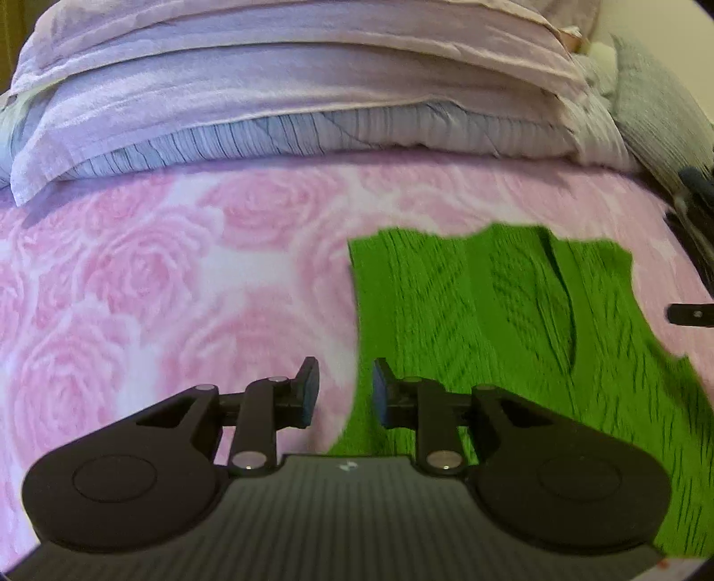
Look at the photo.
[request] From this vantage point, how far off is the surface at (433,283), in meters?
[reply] 0.239
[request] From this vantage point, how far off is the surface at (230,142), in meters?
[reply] 0.318
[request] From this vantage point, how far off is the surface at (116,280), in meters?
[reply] 0.214
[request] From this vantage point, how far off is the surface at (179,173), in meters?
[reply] 0.306
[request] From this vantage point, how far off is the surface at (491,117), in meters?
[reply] 0.357
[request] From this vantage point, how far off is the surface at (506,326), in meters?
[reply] 0.222
